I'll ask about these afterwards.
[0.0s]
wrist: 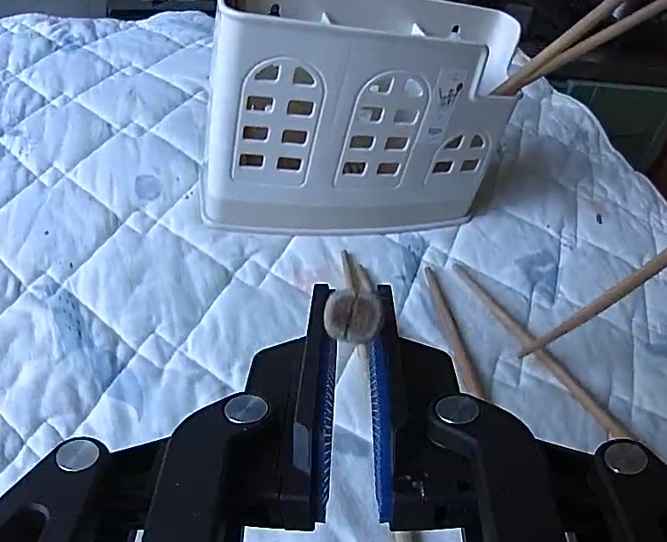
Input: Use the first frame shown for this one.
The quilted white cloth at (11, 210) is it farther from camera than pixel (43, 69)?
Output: no
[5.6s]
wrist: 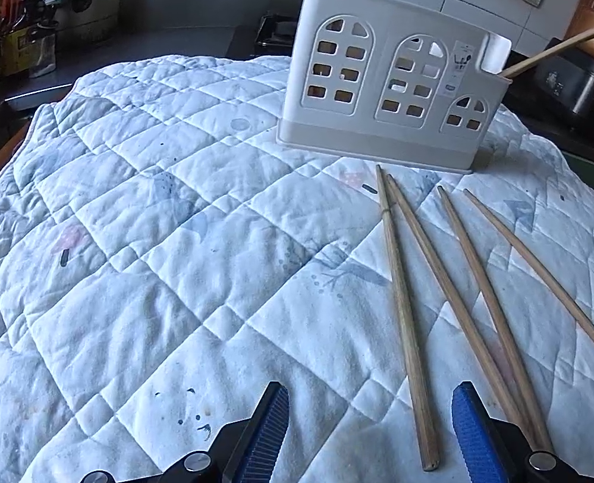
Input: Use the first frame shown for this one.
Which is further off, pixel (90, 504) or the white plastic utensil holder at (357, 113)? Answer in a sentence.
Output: The more distant is the white plastic utensil holder at (357, 113).
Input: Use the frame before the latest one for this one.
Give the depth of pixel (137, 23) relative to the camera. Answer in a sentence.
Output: I'd estimate 50.7 cm.
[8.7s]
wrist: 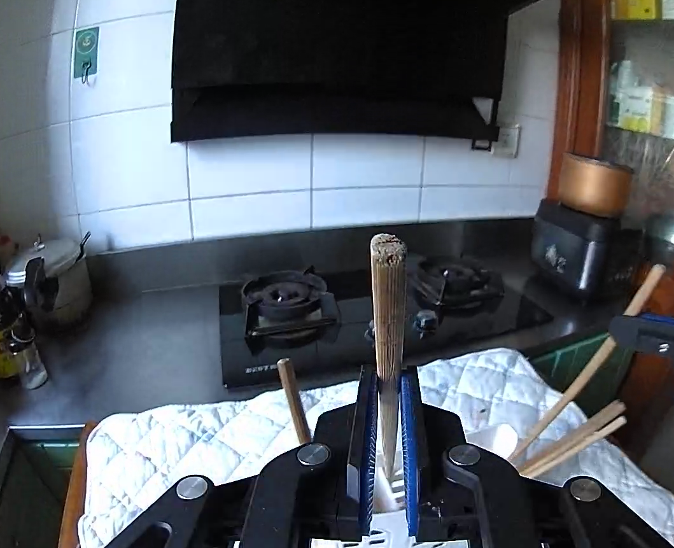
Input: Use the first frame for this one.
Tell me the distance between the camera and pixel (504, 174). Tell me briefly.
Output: 44.8 cm or so.
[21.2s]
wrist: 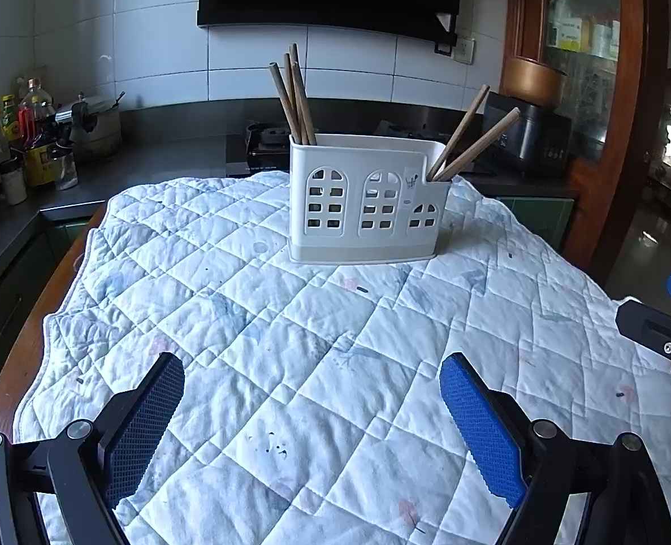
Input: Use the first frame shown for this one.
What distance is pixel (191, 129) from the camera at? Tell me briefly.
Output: Somewhere near 40.2 cm.
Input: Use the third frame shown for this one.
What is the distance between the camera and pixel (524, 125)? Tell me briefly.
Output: Around 112.7 cm.
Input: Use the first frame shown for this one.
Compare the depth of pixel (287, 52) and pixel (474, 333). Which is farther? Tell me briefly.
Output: Looks like pixel (474, 333).
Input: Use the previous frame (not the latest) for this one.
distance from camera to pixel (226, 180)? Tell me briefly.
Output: 96.9 cm.
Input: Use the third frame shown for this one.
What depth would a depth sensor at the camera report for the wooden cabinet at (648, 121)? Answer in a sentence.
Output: It's 84.5 cm away.
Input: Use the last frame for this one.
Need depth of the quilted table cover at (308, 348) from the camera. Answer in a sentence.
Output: Its depth is about 30.4 cm.
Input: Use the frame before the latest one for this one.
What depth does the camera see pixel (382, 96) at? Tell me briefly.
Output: Maybe 92.5 cm.
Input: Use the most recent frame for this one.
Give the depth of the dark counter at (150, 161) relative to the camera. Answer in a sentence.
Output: It's roughly 79.8 cm from the lens.
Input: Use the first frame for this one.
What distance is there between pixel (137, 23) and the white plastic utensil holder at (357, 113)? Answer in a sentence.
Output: My estimate is 35.3 cm.
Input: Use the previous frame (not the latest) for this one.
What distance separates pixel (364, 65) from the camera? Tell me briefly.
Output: About 85.6 cm from the camera.
